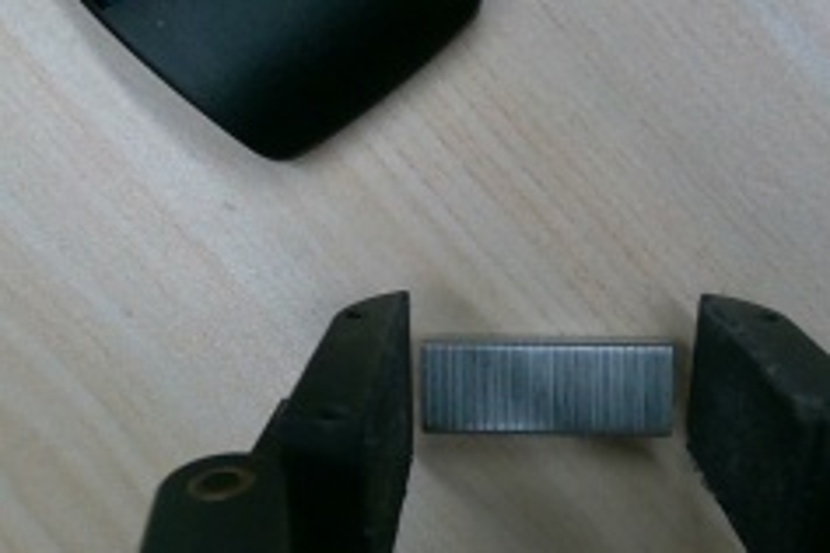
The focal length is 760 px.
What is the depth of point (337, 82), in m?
0.103
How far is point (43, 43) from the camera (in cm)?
11.3
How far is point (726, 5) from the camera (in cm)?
10.8
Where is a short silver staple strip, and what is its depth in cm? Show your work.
Location: (590, 386)
Edge pixels: (422, 388), (674, 388)
Size in the image = 674 - 422 = 252 px
Actual size ≈ 3.0 cm
Depth = focal length · actual size / size in the image = 760 · 3.0 / 252 = 9.0 cm
